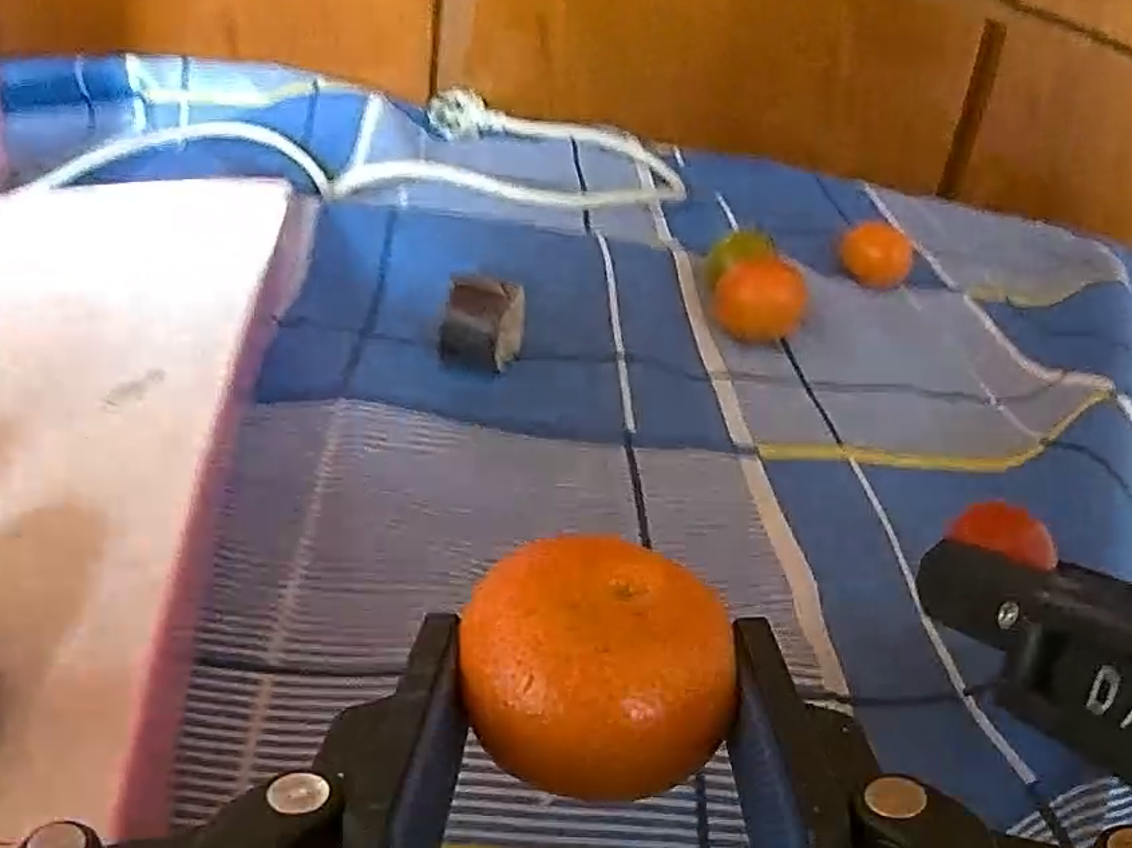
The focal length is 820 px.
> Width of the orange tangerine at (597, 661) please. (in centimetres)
Roughly 3.7 centimetres.
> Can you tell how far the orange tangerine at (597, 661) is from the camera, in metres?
The camera is 0.098 metres from the orange tangerine at (597, 661).
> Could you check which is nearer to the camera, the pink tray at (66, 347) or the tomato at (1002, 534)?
The tomato is closest.
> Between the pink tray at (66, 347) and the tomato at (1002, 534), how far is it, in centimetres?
~29.7 centimetres
